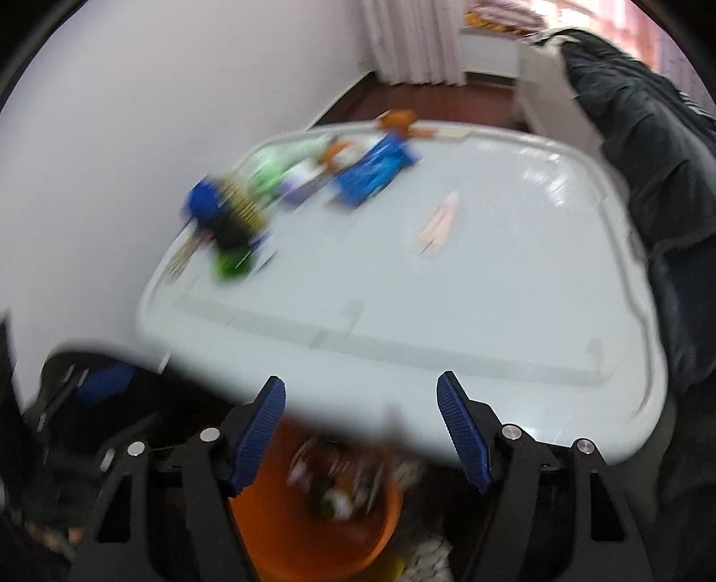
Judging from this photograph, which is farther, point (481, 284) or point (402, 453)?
point (481, 284)

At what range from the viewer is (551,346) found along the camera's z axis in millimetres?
168

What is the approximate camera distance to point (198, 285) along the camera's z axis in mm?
286

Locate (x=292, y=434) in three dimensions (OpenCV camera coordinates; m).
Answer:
(-0.125, 0.237, 0.463)

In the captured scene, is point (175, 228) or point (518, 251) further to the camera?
point (175, 228)

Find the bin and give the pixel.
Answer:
(286, 546)

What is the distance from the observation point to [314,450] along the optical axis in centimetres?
46.2

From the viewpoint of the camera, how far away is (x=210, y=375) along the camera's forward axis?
225 mm

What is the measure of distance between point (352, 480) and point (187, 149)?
2.808 feet

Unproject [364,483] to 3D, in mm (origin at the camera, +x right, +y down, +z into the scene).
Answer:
(11, 314, 414)

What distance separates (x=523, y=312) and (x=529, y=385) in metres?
0.06

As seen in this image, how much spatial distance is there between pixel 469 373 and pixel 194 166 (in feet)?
2.53

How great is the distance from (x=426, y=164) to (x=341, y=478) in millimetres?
521

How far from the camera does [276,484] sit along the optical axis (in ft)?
1.31

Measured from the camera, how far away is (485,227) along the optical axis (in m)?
0.24

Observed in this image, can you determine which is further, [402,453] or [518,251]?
[518,251]

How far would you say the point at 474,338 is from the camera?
0.19 meters

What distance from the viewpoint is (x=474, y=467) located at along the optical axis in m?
0.07
